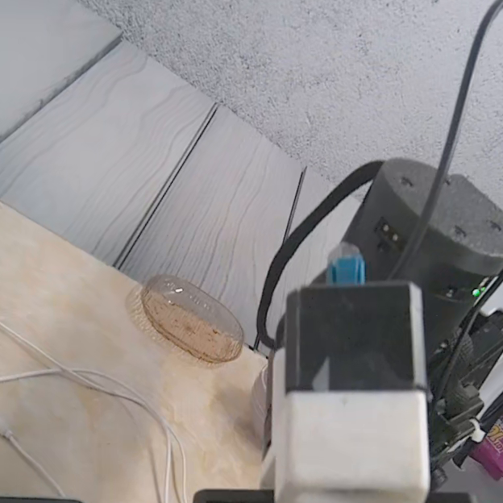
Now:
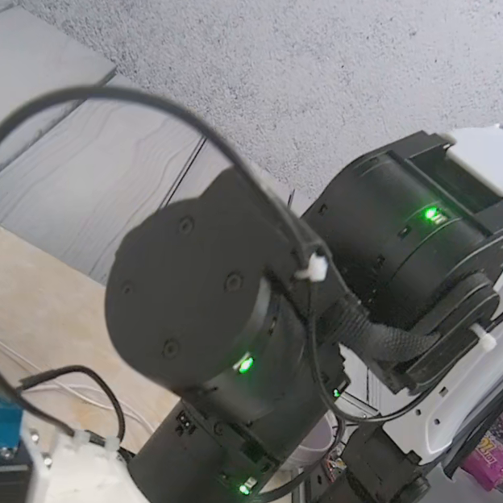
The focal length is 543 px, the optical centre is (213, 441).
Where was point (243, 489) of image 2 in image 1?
moved
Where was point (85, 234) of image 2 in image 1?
[88, 210]
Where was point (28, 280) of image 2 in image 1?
[30, 258]
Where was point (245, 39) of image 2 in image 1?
[259, 5]
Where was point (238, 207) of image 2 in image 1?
moved
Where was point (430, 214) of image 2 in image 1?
moved
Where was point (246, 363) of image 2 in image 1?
moved
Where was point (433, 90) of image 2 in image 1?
[454, 63]
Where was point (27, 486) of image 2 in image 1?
moved
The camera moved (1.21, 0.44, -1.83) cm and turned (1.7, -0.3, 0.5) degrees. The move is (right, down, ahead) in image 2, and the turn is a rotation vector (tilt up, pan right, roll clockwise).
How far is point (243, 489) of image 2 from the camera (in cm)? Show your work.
In image 1: it moved, so can't triangulate
Depth ≈ 24.2 cm
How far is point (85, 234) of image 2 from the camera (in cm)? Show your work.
In image 1: (88, 210)
Lens distortion: small, but non-square pixels can throw off triangulation
Depth ≈ 72.9 cm
